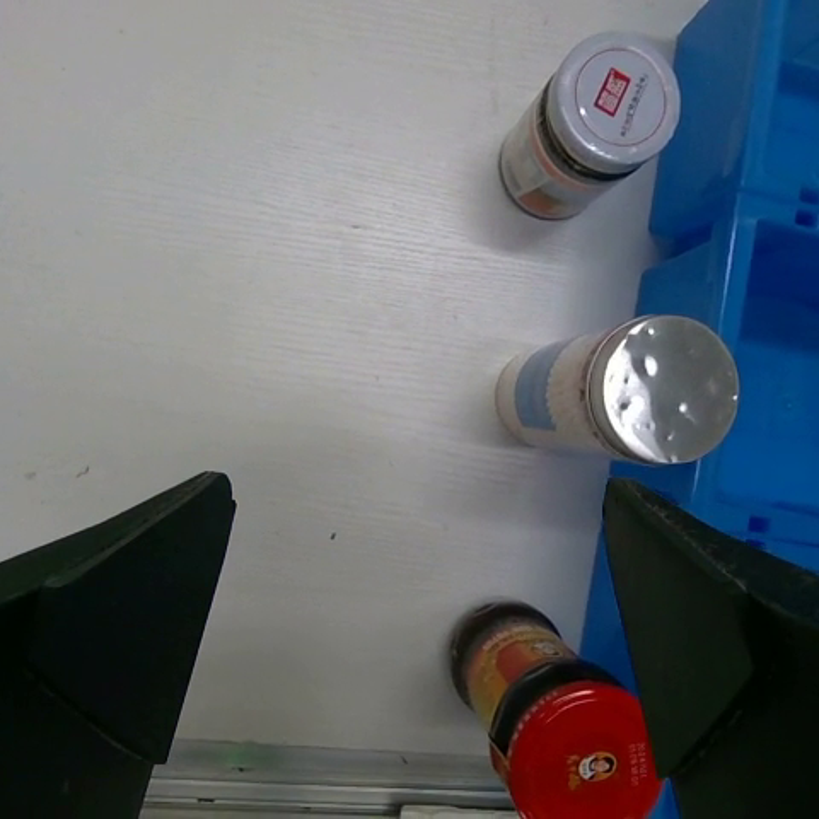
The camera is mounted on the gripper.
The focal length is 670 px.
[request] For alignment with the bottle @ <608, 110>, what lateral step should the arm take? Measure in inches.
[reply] Estimate: 3.2 in right.
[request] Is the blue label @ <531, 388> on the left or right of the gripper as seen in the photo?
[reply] For the blue label @ <531, 388>, it's right.
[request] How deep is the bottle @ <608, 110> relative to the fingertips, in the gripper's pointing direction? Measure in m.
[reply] 0.218 m more.
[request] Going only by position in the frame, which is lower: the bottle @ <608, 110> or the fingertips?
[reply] The fingertips are lower in the frame.
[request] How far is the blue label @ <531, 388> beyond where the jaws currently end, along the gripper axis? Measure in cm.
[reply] 13.8 cm in the pointing direction.
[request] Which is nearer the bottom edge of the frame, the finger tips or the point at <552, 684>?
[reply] The point at <552, 684> is closer to the bottom edge than the finger tips.
